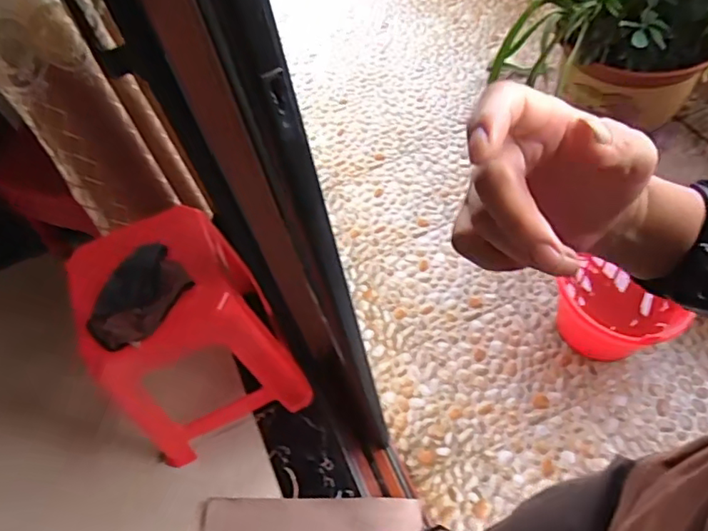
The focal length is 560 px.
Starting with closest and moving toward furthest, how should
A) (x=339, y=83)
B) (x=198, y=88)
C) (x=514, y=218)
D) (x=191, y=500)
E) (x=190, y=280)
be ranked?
(x=514, y=218) → (x=198, y=88) → (x=190, y=280) → (x=191, y=500) → (x=339, y=83)

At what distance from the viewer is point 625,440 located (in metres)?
1.27

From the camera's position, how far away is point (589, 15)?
1380mm

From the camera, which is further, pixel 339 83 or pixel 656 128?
pixel 339 83

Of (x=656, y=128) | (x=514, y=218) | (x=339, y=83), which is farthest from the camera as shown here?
(x=339, y=83)

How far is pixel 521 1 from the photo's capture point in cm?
229.2

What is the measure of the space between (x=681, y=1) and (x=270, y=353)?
125.7 centimetres

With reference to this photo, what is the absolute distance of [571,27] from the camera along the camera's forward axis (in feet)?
4.88

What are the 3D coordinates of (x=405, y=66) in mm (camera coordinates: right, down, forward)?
(192, -739, 2089)

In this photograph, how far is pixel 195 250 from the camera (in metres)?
1.10

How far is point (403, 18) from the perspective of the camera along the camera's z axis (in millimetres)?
2280

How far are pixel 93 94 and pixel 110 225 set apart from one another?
34.6cm

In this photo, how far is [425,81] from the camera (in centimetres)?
202.8

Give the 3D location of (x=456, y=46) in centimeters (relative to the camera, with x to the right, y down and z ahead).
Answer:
(39.0, -83.3, 214.9)

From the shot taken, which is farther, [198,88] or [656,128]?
[656,128]

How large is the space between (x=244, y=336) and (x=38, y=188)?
0.99 m

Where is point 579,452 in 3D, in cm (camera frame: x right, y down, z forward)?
(51.2, 42.5, 128.0)

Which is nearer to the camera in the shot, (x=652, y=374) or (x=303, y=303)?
(x=303, y=303)

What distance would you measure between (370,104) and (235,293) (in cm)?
114.6

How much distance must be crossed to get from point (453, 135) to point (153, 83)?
128.4 cm

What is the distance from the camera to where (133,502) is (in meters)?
1.31

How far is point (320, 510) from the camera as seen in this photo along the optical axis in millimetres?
1237

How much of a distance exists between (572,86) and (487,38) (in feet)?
1.96
